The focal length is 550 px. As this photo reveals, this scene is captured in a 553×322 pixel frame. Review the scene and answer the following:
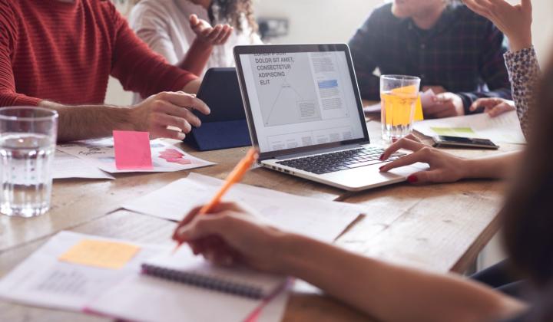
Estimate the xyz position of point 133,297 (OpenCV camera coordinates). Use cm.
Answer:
(-15, 14, 58)

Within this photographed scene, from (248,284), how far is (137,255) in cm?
17

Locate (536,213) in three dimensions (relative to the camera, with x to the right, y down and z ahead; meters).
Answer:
(0.18, 0.04, 0.39)

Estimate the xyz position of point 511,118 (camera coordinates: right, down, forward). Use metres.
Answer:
(0.74, -0.13, 1.74)

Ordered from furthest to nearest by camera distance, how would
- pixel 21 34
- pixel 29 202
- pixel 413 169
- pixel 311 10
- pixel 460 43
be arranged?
pixel 311 10 → pixel 460 43 → pixel 21 34 → pixel 413 169 → pixel 29 202

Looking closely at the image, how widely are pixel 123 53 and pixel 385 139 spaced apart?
1.02m

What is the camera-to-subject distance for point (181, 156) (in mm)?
1223

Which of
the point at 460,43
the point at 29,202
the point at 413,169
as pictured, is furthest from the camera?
the point at 460,43

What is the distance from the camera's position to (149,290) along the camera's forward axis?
601 mm

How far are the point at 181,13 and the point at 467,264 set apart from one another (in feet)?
6.46

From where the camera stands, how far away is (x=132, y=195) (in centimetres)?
95

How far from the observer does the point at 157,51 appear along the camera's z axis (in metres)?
2.27

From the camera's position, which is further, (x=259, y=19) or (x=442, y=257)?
(x=259, y=19)

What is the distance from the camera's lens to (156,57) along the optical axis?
193cm

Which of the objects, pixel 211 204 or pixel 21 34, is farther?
pixel 21 34

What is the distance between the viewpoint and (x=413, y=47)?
2410 millimetres

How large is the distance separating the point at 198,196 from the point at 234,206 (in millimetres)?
270

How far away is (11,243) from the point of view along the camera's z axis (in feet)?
2.39

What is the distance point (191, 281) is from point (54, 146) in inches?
16.0

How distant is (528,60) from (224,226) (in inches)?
41.2

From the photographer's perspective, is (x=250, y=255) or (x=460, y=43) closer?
(x=250, y=255)

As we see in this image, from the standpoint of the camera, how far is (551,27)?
2740 mm

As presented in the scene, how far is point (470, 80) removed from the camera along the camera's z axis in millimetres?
2361
